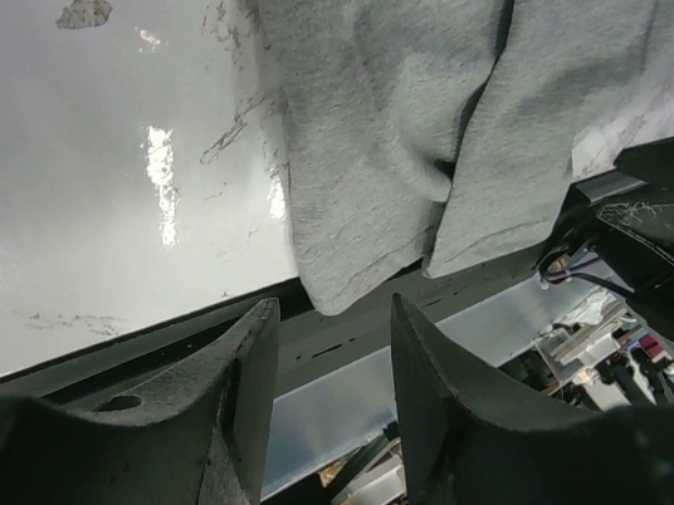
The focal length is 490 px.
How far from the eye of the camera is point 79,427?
0.041 m

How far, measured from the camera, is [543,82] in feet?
0.645

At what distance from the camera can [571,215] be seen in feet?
1.362

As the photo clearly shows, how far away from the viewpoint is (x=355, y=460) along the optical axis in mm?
924

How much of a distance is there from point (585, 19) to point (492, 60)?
1.73 inches

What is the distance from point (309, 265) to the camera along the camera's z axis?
0.759ft

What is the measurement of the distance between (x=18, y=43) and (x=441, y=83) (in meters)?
0.123

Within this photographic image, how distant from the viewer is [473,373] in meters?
0.088

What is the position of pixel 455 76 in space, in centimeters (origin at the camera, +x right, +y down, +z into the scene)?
(4.1, -6.1, 16.8)

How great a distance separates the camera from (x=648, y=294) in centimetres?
43.6

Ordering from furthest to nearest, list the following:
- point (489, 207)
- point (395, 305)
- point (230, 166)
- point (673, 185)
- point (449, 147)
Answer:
point (673, 185) → point (489, 207) → point (449, 147) → point (230, 166) → point (395, 305)

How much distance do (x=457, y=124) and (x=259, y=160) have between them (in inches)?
3.30

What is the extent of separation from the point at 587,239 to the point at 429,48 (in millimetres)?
390

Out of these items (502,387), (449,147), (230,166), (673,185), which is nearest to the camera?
(502,387)

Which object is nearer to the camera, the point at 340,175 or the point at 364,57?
the point at 364,57

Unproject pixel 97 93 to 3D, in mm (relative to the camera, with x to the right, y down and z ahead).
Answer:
(-58, -38, 117)

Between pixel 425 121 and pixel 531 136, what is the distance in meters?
0.056

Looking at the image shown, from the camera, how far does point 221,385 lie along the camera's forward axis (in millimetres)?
82

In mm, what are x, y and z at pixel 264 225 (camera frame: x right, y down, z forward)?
(-29, -11, 198)

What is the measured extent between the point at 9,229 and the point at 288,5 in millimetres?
97

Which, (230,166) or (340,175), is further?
(340,175)

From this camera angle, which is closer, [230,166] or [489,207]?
[230,166]

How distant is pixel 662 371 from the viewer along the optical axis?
1.261m
